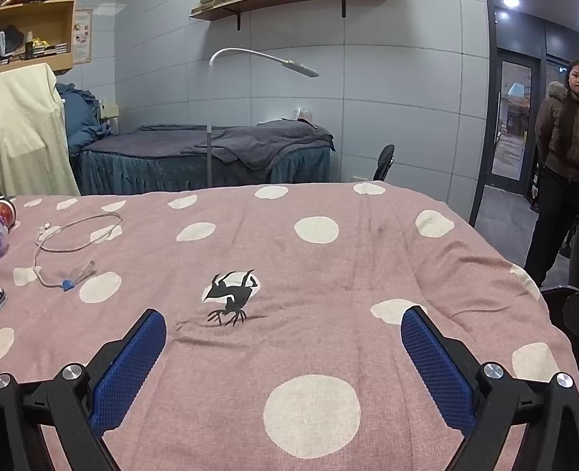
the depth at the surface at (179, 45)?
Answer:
Its depth is about 1759 mm.
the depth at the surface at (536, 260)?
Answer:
Its depth is about 1291 mm.
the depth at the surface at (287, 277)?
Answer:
Its depth is about 351 mm.
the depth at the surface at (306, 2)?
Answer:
Its depth is about 1232 mm.
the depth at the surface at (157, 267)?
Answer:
Its depth is about 389 mm.
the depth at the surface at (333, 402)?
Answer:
Its depth is about 183 mm.
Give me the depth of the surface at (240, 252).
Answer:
It's about 406 mm away.
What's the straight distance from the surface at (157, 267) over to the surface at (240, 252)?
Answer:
roughly 124 mm
